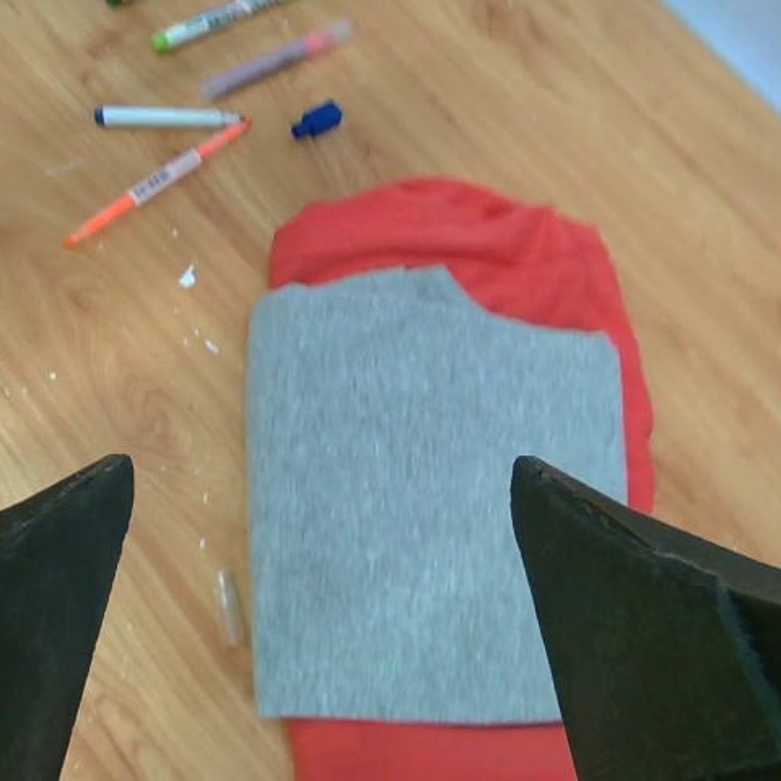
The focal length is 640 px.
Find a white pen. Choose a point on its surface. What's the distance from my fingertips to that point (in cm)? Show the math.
Where the fingertips would meet: pixel (298, 470), depth ≈ 14.9 cm
White pen: pixel (108, 114), depth ≈ 35.6 cm
Forward = object depth - fingertip depth = 35.6 - 14.9 = 20.7 cm
Right of the fingertips ≈ -11.7 cm
Down from the fingertips ≈ -17.4 cm
Distance = √(forward² + right² + down²) = √(20.7² + (-11.7)² + (-17.4)²) = 29.5 cm
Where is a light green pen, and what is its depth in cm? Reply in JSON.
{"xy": [205, 25], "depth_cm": 39.5}
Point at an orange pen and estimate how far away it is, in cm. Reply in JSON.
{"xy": [187, 161], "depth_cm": 35.7}
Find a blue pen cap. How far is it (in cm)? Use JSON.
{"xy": [324, 117], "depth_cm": 38.7}
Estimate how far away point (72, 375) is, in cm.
30.9
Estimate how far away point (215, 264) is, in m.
0.347
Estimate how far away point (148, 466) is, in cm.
30.2
